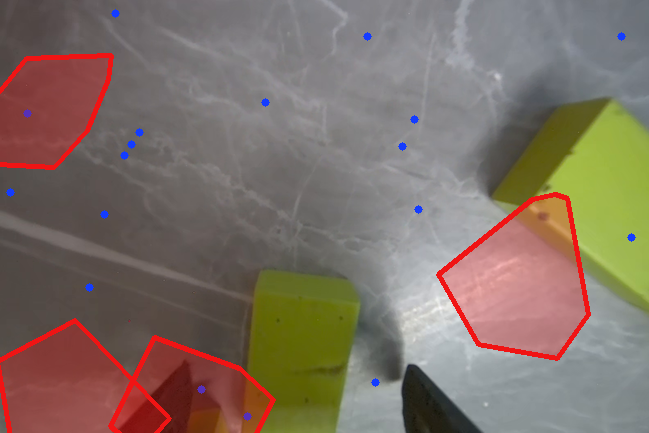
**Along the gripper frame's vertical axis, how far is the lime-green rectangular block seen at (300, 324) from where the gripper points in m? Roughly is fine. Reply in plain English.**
The gripper's vertical error to the lime-green rectangular block seen at (300, 324), expressed in its own frame, is 0.03 m up.

